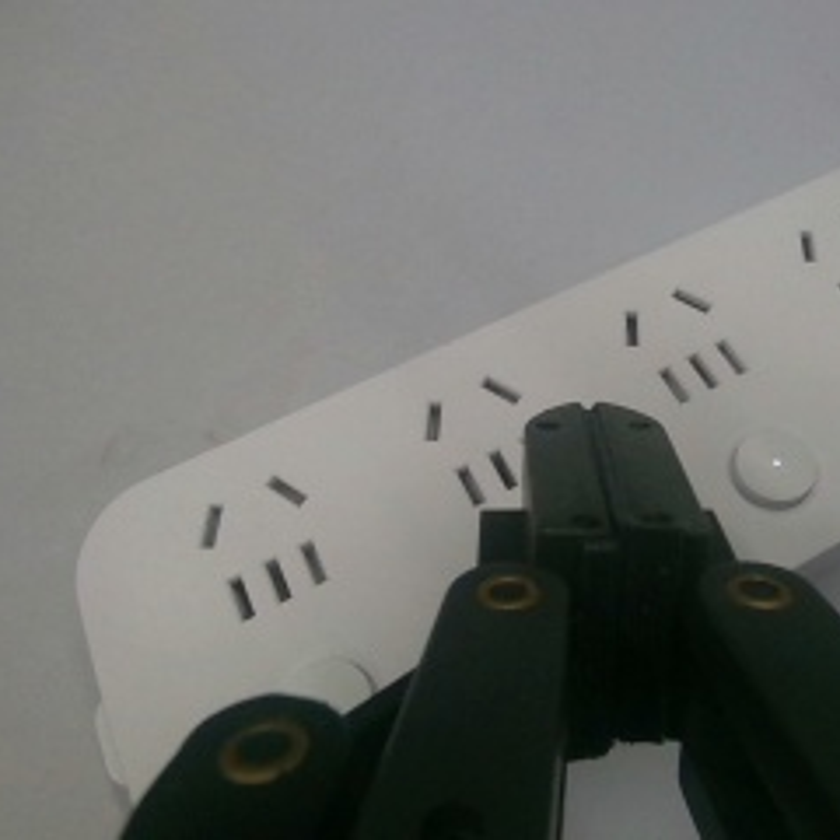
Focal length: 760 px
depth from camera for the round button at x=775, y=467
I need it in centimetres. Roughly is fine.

13 cm

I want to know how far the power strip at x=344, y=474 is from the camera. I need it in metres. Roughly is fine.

0.13 m

